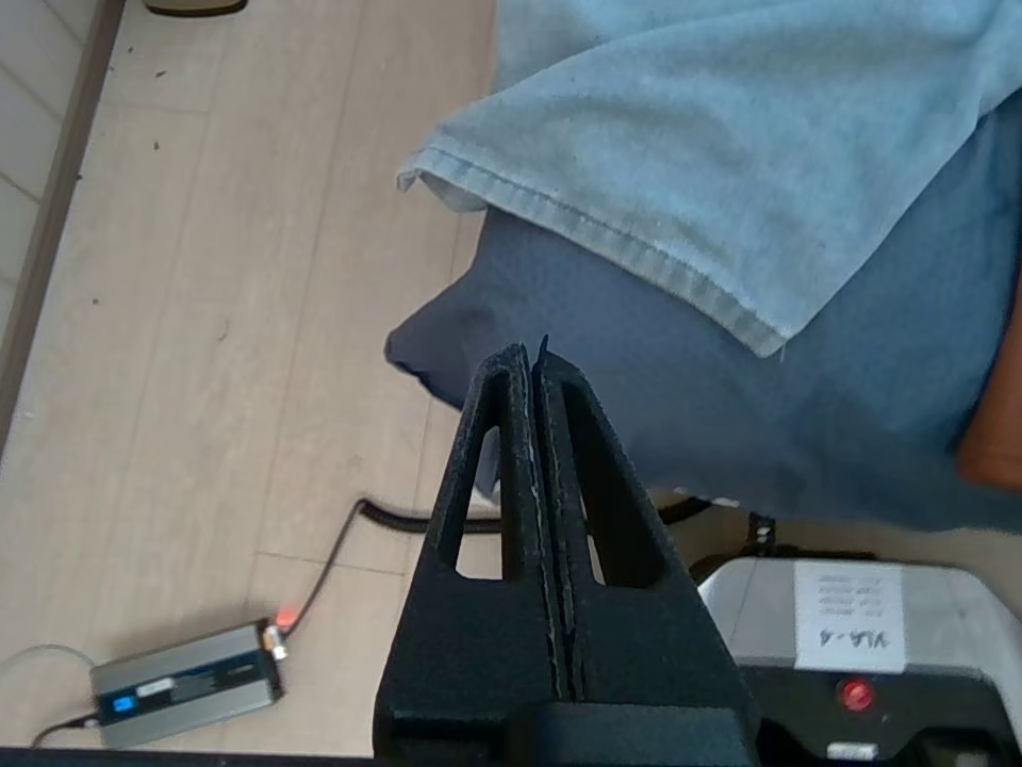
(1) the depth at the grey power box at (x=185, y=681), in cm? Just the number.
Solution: 92.6
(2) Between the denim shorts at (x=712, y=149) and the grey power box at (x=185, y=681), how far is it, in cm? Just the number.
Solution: 91.7
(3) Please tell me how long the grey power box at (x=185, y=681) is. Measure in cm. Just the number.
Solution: 24.4
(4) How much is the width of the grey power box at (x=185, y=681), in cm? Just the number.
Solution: 11.0
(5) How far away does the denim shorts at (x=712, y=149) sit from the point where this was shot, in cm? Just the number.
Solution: 35.2
